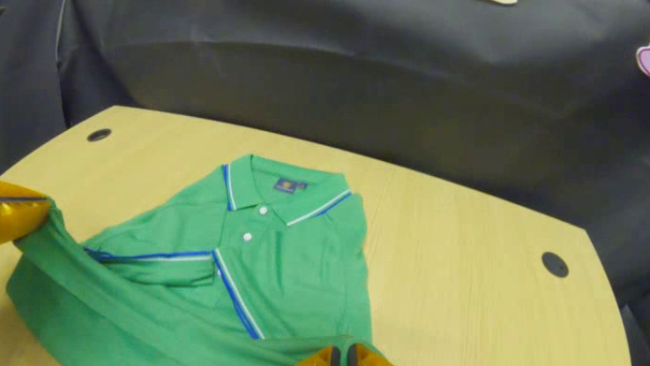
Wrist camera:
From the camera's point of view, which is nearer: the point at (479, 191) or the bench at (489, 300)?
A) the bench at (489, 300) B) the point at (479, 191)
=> A
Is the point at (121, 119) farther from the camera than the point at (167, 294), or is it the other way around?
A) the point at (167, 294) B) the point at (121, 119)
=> B
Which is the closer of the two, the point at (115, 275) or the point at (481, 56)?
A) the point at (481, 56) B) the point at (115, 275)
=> B
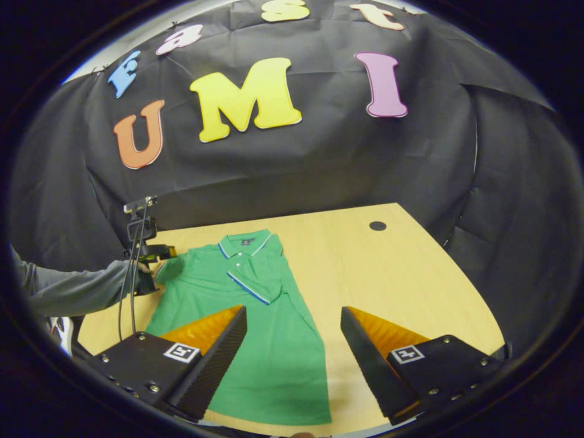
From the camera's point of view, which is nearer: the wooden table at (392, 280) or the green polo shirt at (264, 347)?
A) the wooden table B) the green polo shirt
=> B
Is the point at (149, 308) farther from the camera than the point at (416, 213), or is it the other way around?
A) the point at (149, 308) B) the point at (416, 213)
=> B
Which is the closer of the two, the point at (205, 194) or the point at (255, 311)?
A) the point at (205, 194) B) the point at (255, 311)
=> B
